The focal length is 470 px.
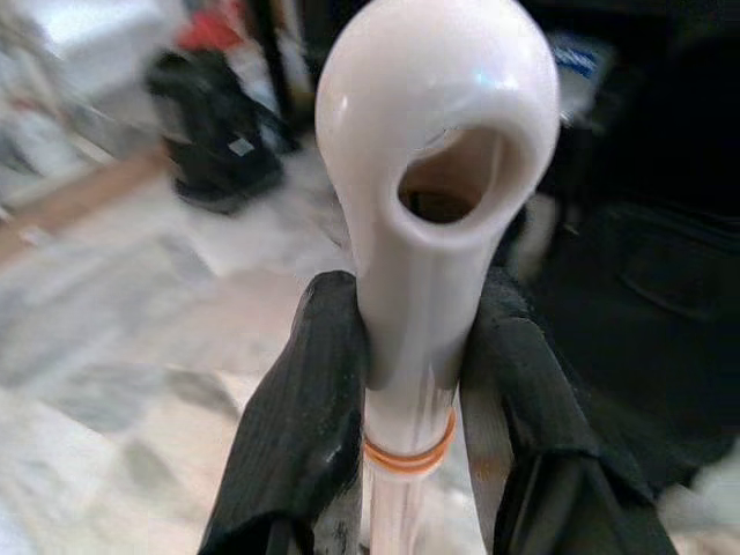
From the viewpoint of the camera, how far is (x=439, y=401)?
9.4cm

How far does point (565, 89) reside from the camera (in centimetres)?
78.2

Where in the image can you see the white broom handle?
(434,174)

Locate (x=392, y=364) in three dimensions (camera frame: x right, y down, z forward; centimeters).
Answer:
(0.3, 1.5, 8.3)

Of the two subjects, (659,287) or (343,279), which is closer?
(343,279)

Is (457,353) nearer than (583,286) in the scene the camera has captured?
Yes

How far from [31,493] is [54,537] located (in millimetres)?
101

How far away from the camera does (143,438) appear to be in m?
0.892

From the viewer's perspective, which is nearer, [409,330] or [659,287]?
[409,330]

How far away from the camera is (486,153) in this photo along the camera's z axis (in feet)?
0.202

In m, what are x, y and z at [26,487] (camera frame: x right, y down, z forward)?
(-0.632, 0.381, 0.854)

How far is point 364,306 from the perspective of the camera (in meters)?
0.079

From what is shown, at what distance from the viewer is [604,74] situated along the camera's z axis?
0.810m

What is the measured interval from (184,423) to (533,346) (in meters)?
0.961

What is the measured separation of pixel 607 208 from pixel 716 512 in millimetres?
568

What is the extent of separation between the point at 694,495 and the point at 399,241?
1018 millimetres

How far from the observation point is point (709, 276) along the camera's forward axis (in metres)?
0.824

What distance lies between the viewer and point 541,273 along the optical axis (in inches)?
32.79
